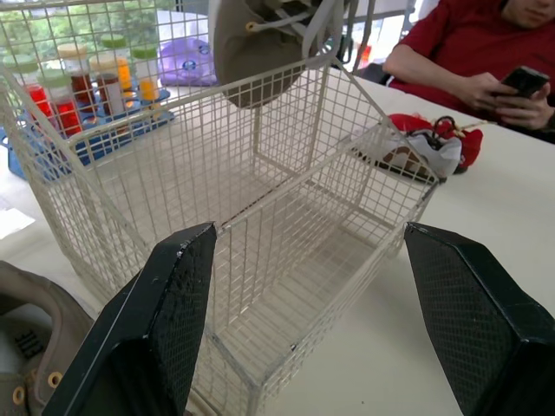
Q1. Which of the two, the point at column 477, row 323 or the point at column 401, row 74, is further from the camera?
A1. the point at column 401, row 74

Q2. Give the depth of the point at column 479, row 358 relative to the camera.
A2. It's roughly 6.5 cm from the lens.

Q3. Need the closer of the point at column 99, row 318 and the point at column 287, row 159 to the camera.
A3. the point at column 99, row 318

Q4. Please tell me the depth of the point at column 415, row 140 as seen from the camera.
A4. Close to 46.6 cm.

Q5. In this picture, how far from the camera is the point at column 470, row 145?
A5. I'd say 48.2 cm.

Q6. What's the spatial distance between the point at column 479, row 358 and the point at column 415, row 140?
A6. Straight line: 44.5 cm.

